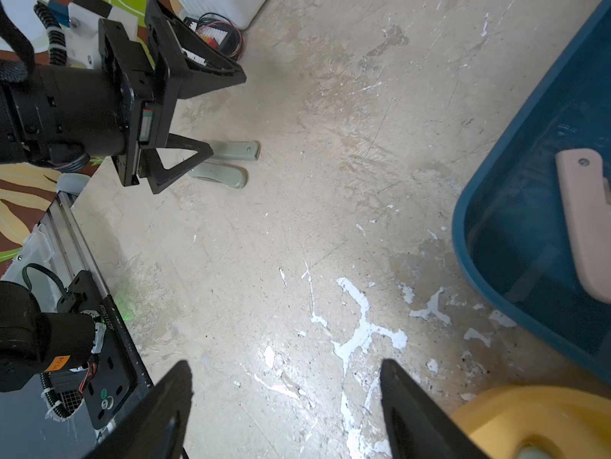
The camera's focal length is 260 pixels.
Question: Which object lies further away from the lens, the surface at (245, 126) or the surface at (429, 99)?
Answer: the surface at (245, 126)

Question: The surface at (399, 245) closer than 110 millimetres to the lens? (Y/N)
Answer: N

Question: depth of the surface at (149, 259)
Use mm. A rough figure will do.
Answer: approximately 334 millimetres

Question: Which sits further from the lens, the surface at (312, 74) or the surface at (572, 436)?
Answer: the surface at (312, 74)

Question: Tell me how far it is between the surface at (429, 99) and the surface at (572, 436). Use mm. A rough figure will do.
Answer: approximately 254 millimetres

